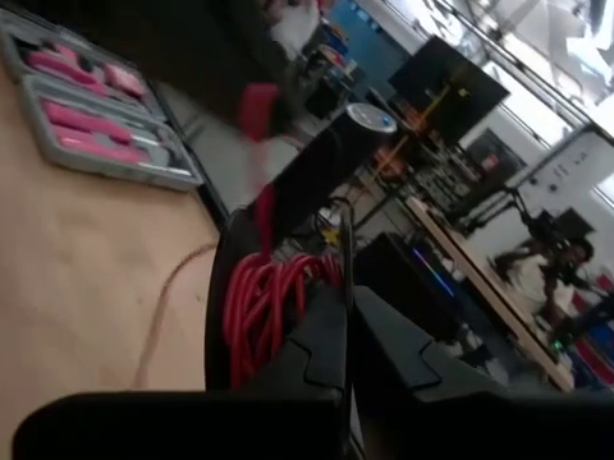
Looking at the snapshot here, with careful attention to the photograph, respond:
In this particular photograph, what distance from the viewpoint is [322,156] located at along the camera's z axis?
103.0cm

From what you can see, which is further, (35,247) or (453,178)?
(453,178)

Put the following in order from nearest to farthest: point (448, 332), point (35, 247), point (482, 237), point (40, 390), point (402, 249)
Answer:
1. point (40, 390)
2. point (35, 247)
3. point (448, 332)
4. point (402, 249)
5. point (482, 237)

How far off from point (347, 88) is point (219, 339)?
5.295 metres

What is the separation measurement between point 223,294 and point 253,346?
0.058 ft

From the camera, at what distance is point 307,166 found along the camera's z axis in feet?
3.458

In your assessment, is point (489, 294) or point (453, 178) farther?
point (453, 178)

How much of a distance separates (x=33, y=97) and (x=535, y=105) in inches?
204.02

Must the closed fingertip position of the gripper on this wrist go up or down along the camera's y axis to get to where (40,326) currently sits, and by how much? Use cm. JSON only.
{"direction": "down", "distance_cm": 4.9}

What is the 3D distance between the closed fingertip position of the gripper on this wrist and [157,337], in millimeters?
296

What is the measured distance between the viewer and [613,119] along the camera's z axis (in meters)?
4.000

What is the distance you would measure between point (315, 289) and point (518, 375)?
2.635 metres

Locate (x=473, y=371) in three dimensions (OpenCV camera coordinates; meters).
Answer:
(0.026, 0.022, 0.064)

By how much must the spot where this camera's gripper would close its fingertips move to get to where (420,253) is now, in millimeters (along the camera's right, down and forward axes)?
(663, 122, 2367)

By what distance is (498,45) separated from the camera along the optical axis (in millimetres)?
4585

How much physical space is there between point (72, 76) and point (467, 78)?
2268 millimetres

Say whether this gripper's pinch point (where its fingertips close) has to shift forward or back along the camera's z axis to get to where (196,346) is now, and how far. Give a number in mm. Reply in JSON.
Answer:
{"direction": "forward", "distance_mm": 276}

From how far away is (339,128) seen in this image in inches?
39.41

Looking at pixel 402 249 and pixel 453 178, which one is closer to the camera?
pixel 402 249

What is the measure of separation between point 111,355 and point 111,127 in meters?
0.300

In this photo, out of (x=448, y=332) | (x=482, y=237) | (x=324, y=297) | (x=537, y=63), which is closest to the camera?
(x=324, y=297)

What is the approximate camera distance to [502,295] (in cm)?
217.1

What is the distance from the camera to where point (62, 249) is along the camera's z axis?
0.350m

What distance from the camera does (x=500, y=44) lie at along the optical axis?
15.016ft

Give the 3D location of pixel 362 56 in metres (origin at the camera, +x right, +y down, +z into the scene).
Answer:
(0.664, -2.081, 4.979)

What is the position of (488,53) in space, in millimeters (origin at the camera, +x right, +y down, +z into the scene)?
(2030, -1991, 4642)

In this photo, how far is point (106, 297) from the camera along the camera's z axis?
13.76 inches
